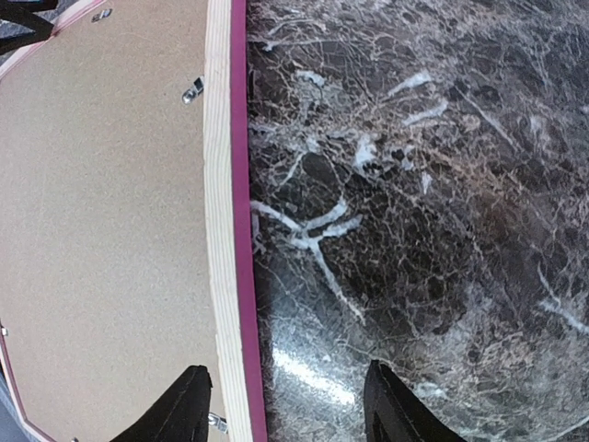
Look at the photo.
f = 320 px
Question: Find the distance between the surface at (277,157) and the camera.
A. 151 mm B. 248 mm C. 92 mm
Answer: A.

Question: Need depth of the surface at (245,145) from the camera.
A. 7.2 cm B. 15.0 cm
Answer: B.

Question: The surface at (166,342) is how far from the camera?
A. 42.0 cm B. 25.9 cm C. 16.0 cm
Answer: C.

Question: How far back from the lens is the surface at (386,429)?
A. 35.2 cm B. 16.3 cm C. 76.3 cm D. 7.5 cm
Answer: D.

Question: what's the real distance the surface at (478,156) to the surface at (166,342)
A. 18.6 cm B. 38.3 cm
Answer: A.

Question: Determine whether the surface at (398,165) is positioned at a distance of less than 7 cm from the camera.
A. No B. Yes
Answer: A.

